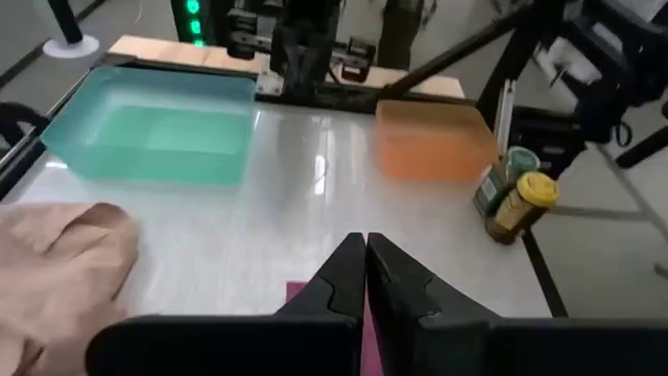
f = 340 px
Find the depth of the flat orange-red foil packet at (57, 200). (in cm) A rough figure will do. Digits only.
Flat orange-red foil packet not visible

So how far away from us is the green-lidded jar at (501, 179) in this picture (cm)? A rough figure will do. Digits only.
47

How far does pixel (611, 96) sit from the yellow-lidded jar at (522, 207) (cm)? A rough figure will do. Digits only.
39

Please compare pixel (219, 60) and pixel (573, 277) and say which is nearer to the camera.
pixel (219, 60)

